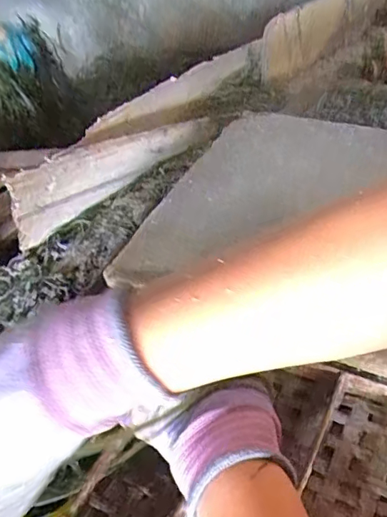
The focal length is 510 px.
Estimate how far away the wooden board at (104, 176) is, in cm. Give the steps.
Edges: (12, 217), (210, 119)
Actual size: about 24.7 cm
Size in pixels = sqrt((210 - 12)^2 + (217 - 119)^2) = 221 px
Distance from the camera = focal length * actual size / size in pixels = 510 * 24.7 / 221 = 57.0 cm
